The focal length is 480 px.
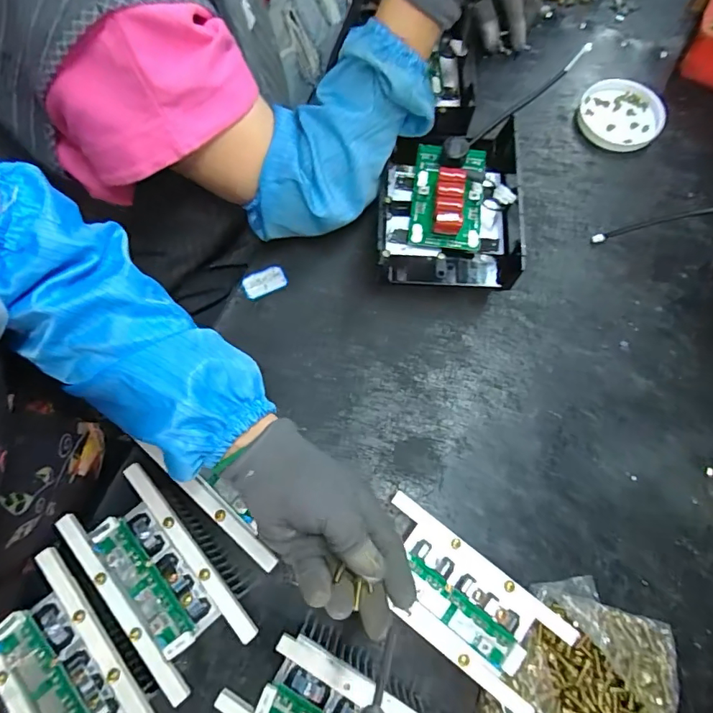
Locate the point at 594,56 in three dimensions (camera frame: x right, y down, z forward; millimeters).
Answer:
(334, -422, 677)

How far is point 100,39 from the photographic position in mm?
331

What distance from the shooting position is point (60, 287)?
11.59 inches

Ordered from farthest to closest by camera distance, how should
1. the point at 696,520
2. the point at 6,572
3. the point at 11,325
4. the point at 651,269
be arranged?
the point at 651,269, the point at 696,520, the point at 6,572, the point at 11,325

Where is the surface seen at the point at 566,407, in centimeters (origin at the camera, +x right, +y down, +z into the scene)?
(22.0, 5.3, 50.3)

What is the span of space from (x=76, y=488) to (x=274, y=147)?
35.3 centimetres

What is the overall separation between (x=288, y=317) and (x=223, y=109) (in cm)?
21.2

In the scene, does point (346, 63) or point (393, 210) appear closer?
point (346, 63)

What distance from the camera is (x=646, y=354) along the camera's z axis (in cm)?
52.2

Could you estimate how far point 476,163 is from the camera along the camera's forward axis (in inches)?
20.70

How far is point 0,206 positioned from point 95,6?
15.2 cm

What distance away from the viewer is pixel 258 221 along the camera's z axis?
493 millimetres

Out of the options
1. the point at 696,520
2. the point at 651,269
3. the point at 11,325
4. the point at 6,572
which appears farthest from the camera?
the point at 651,269

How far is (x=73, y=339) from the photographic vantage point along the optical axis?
30.7 cm

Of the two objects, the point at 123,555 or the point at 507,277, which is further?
the point at 507,277

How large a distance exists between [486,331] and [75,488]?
1.412 feet

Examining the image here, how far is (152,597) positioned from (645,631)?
16.69 inches

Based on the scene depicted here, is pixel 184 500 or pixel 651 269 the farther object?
pixel 651 269

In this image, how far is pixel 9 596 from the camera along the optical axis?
39.5cm

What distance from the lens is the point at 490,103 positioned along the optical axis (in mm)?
650

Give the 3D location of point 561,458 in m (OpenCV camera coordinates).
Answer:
(0.209, 0.104, 0.489)

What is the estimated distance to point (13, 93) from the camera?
36.3cm

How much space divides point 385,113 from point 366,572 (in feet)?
1.236
